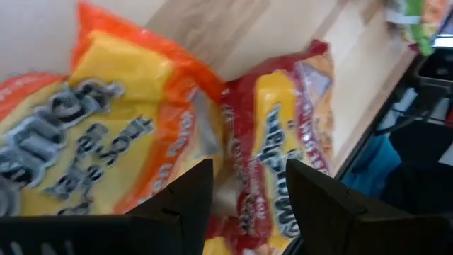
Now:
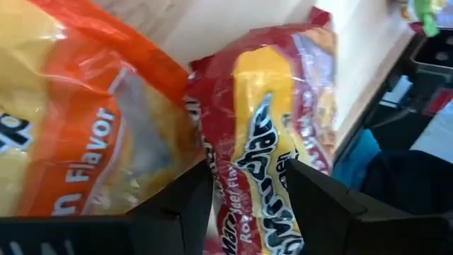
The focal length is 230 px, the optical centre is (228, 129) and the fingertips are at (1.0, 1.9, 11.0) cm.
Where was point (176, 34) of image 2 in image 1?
[226, 63]
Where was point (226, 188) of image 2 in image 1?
[247, 174]
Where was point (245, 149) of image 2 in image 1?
[263, 144]
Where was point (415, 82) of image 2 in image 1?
[420, 93]
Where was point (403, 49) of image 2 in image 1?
[407, 65]
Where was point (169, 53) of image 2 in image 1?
[219, 77]
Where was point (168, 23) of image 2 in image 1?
[222, 57]
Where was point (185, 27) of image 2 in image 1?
[232, 58]
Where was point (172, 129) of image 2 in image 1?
[222, 129]
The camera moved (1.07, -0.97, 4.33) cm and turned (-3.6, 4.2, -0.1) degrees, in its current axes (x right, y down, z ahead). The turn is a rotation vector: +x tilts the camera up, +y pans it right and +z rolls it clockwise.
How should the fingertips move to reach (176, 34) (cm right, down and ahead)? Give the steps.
In image 1: (226, 63)
Lens distortion: small
With the camera's turn undone = (226, 63) rotated by (3.6, -4.2, 0.1) degrees = (209, 47)
Disparity in x = 209 − 176 = 33 px
Pixels from centre = 209 − 228 = -19 px
Depth = (focal length × move right − pixels from centre × move ahead) ÷ disparity = (230 × 1.07 − (-19) × 4.33) ÷ 33 = (246.1 − (-82.27)) ÷ 33 = 328.37 ÷ 33 = 10.0 cm
Right of the camera = (x − centre x) × depth ÷ focal length = (176 − 228) × 10.0 ÷ 230 = -2.3 cm
Down from the camera = (y − centre y) × depth ÷ focal length = (34 − 129) × 10.0 ÷ 230 = -4.1 cm
Offset = (right, down, depth) − fingertips = (-2.3, -4.1, 10.0) − (1.0, 1.9, 11.0) = (-3.3, -6.0, -1.0) cm
Between the fingers? no
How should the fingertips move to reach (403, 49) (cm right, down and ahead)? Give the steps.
In image 1: (407, 65)
Lens distortion: small
With the camera's turn undone = (407, 65) rotated by (3.6, -4.2, 0.1) degrees = (384, 53)
Disparity in x = 384 − 403 = -19 px
Pixels from centre = 384 − 228 = 156 px
Depth = (focal length × move right − pixels from centre × move ahead) ÷ disparity = (230 × 1.07 − 156 × 4.33) ÷ (-19) = (246.1 − 675.48) ÷ (-19) = -429.38 ÷ (-19) = 22.6 cm
Right of the camera ≈ 17.4 cm
Down from the camera ≈ -8.0 cm
Offset = (right, down, depth) − fingertips = (17.4, -8.0, 22.6) − (1.0, 1.9, 11.0) = (16.4, -9.9, 11.6) cm
Between the fingers? no
